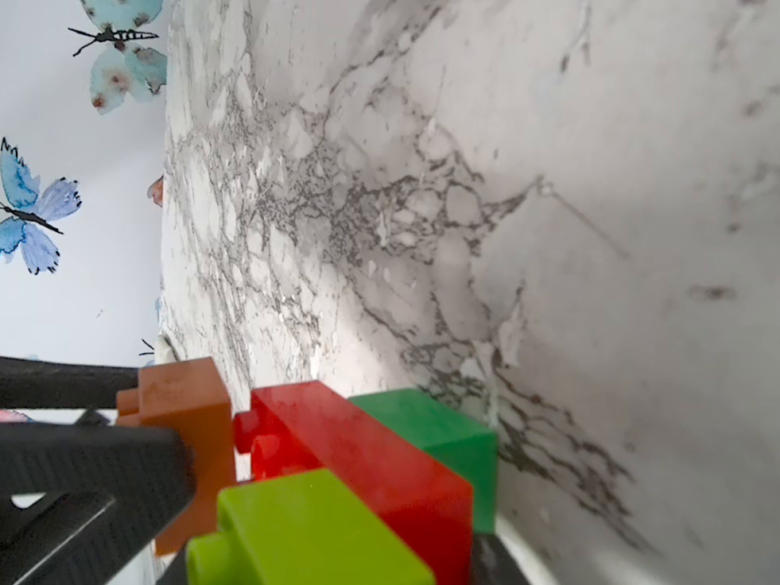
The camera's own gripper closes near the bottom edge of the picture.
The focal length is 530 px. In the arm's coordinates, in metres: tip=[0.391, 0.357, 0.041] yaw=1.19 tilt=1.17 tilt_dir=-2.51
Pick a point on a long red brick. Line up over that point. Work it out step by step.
Long red brick: pixel (374, 478)
Where the gripper would land: (475, 535)
Offset right in the picture: about 0.008 m, ignoring height (the point only appears left of the landing spot because of the viewpoint)
Offset up in the picture: about 0.017 m
Picture right, in the arm's axes = (cos(yaw), sin(yaw)) = (cos(1.19), sin(1.19)) = (0.372, 0.928)
Picture up, in the arm's axes = (-sin(yaw), cos(yaw)) = (-0.928, 0.372)
Move = offset right * picture right + offset up * picture up = 0.008 * (0.372, 0.928) + 0.017 * (-0.928, 0.372) = (-0.013, 0.014) m
Goal = tip + move = (0.391, 0.357) + (-0.013, 0.014) = (0.378, 0.371) m
Distance to move = sqrt((-0.013)^2 + 0.014^2) = 0.019 m
Lined up before the move (within 0.02 m)? 0.019 < 0.02, so yes
